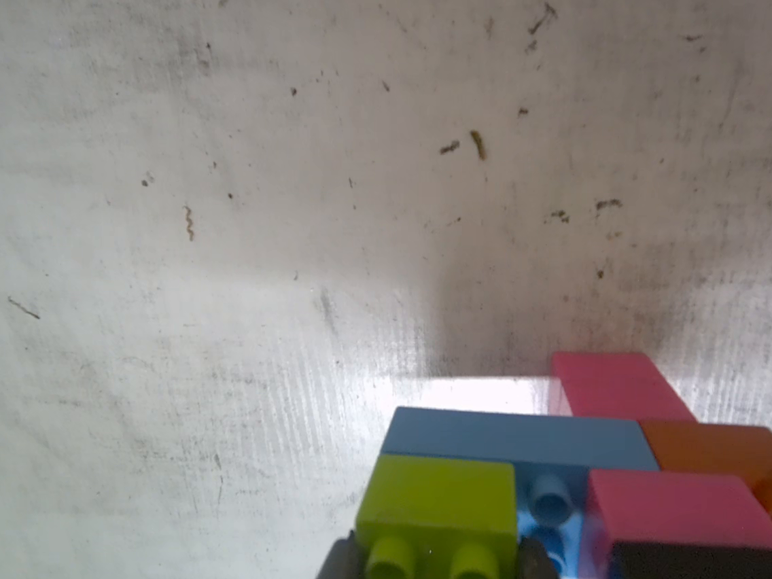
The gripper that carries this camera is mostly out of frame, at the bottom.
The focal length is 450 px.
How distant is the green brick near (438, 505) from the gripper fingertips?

about 1.5 centimetres

